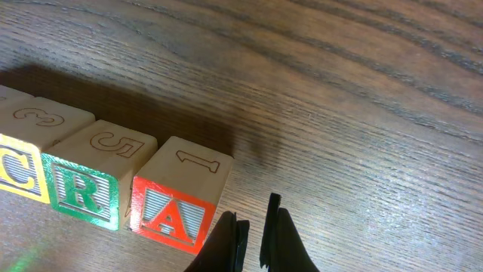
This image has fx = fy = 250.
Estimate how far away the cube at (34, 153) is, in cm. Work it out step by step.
Physical size ≈ 4.1 cm
Endpoints: (22, 195), (51, 100)
Size in pixels = √((51 − 22)² + (195 − 100)²) = 99 px
Distance = focal length × physical size / size in pixels = 250 × 4.1 / 99 = 10.4 cm
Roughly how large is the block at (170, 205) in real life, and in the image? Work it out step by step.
Physical size ≈ 4.2 cm
Endpoints: (158, 241), (193, 142)
Size in pixels = √((193 − 158)² + (241 − 142)²) = 105 px
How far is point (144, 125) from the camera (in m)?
0.109
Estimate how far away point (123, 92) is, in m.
0.103
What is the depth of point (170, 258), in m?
0.151
